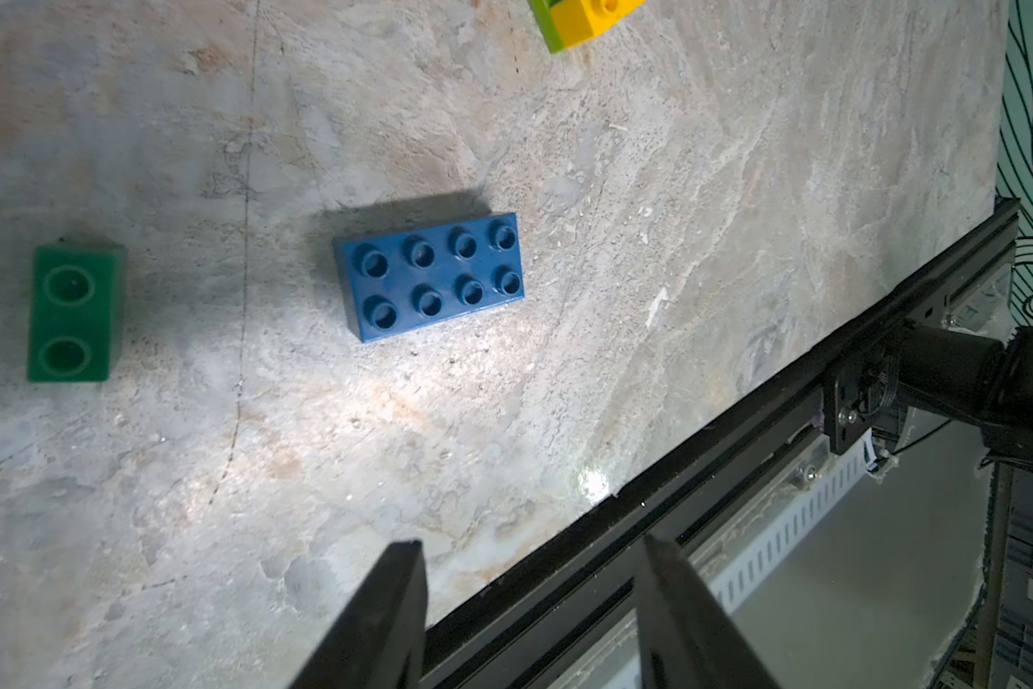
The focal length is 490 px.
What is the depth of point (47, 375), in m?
0.117
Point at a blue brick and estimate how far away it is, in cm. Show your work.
Position in the image: (418, 278)
Edges: (344, 292), (520, 264)
Size in pixels = √((520 − 344)² + (292 − 264)²) = 178 px
Physical size ≈ 6.3 cm
Distance = focal length × physical size / size in pixels = 490 × 6.3 / 178 = 17.3 cm
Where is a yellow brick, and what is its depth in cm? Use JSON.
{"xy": [591, 11], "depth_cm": 17.9}
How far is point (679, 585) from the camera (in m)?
0.078
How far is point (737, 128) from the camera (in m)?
0.270
